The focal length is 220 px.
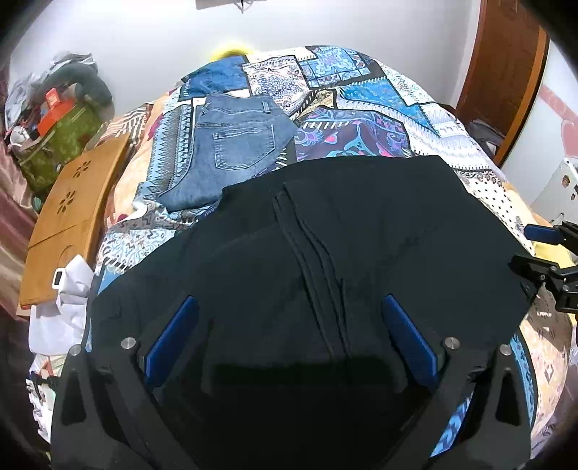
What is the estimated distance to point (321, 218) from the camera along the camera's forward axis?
0.500 ft

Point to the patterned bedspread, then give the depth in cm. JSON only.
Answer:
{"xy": [361, 94], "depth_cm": 35.1}

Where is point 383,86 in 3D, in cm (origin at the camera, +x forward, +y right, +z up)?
(47.2, 25.7, 40.2)

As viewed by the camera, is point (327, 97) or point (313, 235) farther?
point (327, 97)

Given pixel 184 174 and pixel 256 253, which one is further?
pixel 184 174

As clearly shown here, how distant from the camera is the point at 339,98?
322 millimetres

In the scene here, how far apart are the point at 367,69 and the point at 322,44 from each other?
0.982 m

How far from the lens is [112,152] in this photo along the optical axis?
44.4 cm

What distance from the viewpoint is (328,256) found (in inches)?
5.38

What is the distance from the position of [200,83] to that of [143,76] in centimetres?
98.6

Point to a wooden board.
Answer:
(72,210)

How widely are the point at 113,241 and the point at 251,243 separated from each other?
24.2 centimetres

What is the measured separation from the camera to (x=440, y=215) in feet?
0.517

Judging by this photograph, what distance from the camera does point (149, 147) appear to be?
0.391 metres

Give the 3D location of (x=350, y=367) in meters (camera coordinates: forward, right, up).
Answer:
(0.113, 0.037, -0.081)

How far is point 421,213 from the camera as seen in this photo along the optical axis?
6.23 inches

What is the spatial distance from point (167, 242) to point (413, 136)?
39.8 centimetres

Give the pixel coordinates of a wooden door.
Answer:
(506, 72)

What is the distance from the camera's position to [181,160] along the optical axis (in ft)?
1.269
